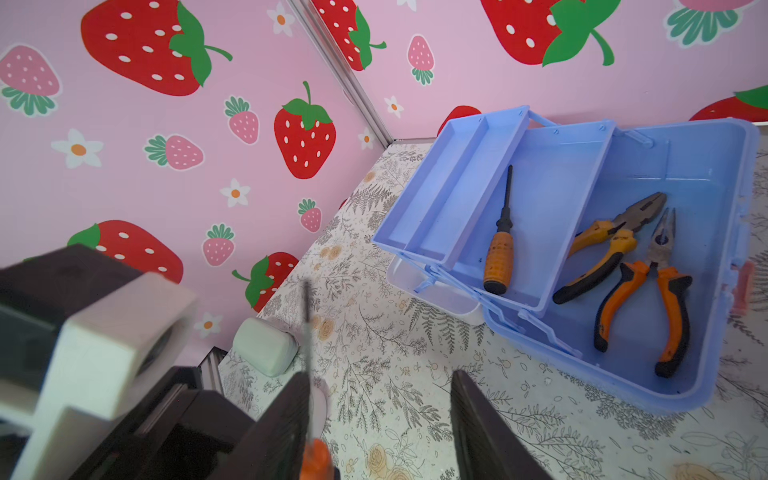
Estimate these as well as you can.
Q: What's the remaining forward stroke to the screwdriver at (497, 277)?
A: 6 in
Q: From the wrist camera, does the screwdriver at (497, 277) show up left or right of the gripper?
A: Right
Q: Fingertips to the yellow-handled pliers at (620, 231), what's the distance?
A: 14 in
